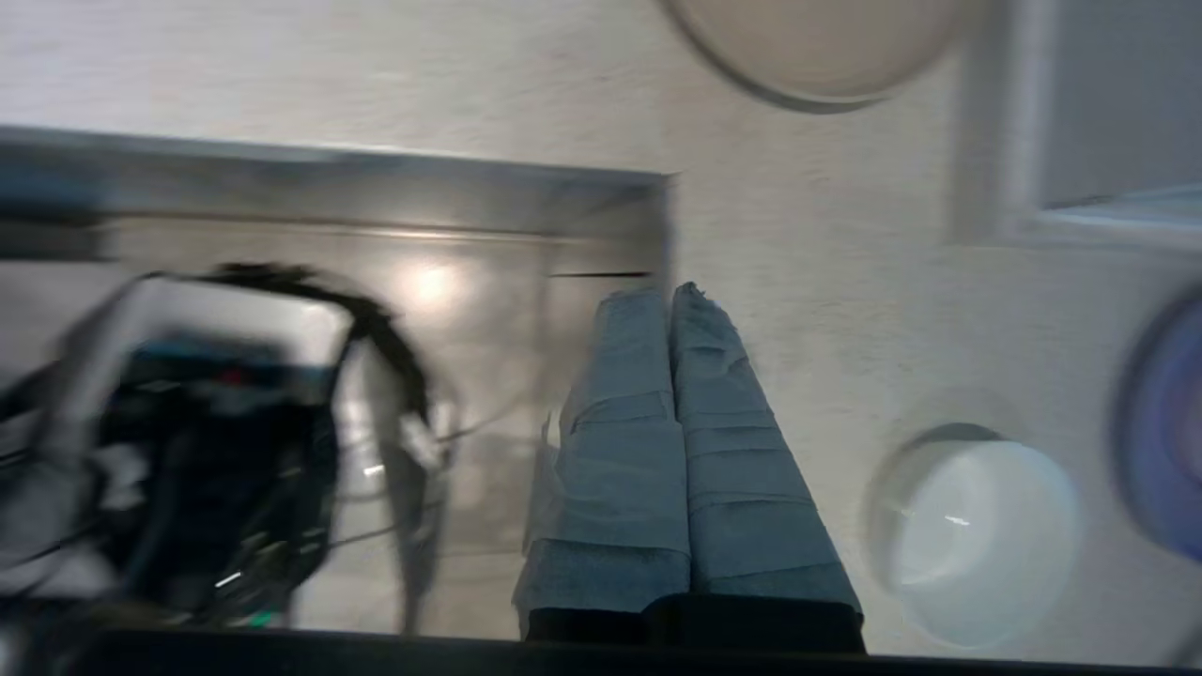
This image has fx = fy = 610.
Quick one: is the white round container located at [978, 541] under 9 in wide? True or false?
true
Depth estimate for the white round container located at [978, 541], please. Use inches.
14.9 in
